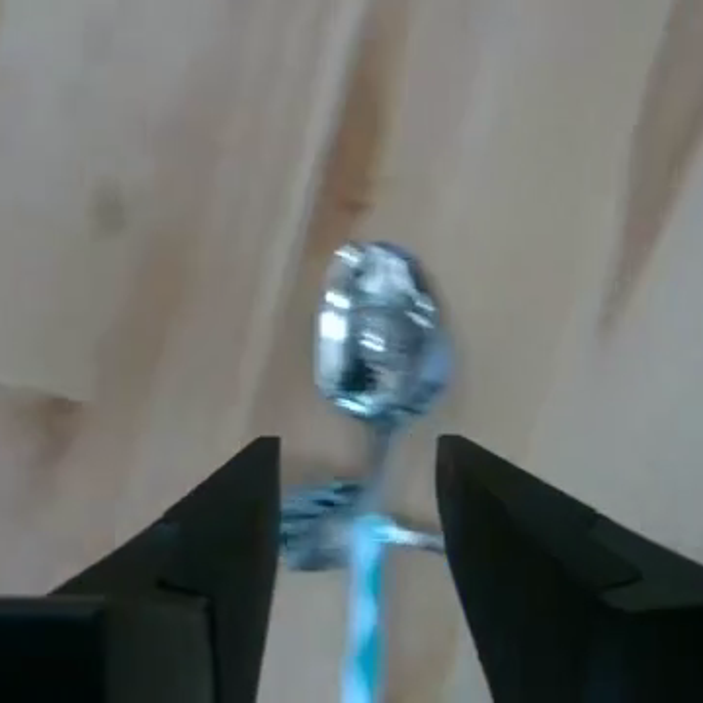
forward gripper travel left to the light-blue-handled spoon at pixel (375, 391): 7.3 cm
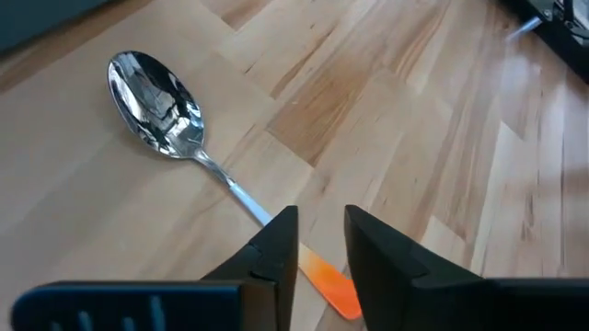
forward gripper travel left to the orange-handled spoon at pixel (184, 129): 4.2 cm
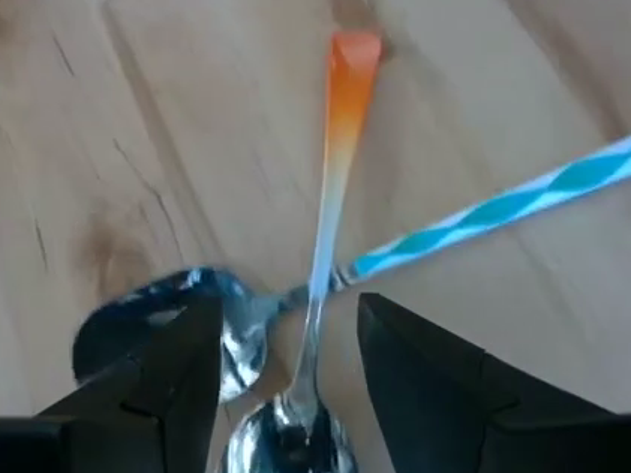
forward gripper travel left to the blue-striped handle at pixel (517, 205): 3.7 cm
